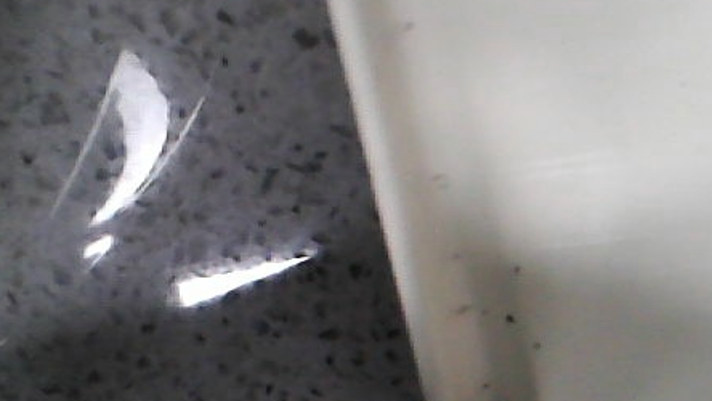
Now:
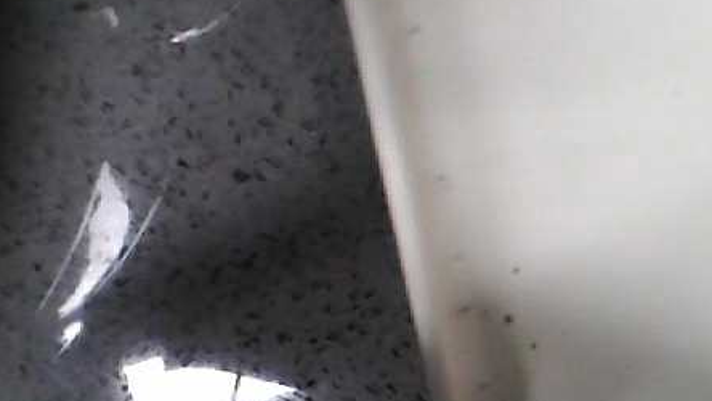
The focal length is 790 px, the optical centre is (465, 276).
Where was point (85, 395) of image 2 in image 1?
[95, 335]
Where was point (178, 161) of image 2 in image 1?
[219, 14]
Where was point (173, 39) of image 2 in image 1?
out of view
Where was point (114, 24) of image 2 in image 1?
out of view
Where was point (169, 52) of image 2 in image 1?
out of view
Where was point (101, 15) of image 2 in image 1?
out of view
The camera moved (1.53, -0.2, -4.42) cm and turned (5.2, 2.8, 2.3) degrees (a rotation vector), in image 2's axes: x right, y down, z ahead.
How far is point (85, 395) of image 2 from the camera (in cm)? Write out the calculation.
Same point in image 1: (95, 335)
Lens distortion: small
Corrected for the turn = (95, 335) rotated by (-5.2, -2.8, -2.3) degrees = (46, 426)
Shift in x = 46 - 85 = -39 px
Pixels from centre = 46 - 465 = -419 px
Depth = (focal length · move right - pixels from centre · move ahead) / shift = (790 · 1.53 - (-419) · (-4.42)) / (-39) = (1208.7 - 1851.98) / (-39) = -643.28 / (-39) = 16.5 cm
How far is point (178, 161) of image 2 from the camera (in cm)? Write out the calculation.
Same point in image 1: (219, 14)
Lens distortion: small
Corrected for the turn = (219, 14) rotated by (-5.2, -2.8, -2.3) degrees = (174, 98)
Shift in y = 98 - 161 = -63 px
Pixels from centre = 98 - 276 = -178 px
Depth = (focal length · move down - pixels from centre · move ahead) / shift = (790 · (-0.2) - (-178) · (-4.42)) / (-63) = (-158 - 786.76) / (-63) = -944.76 / (-63) = 15.0 cm
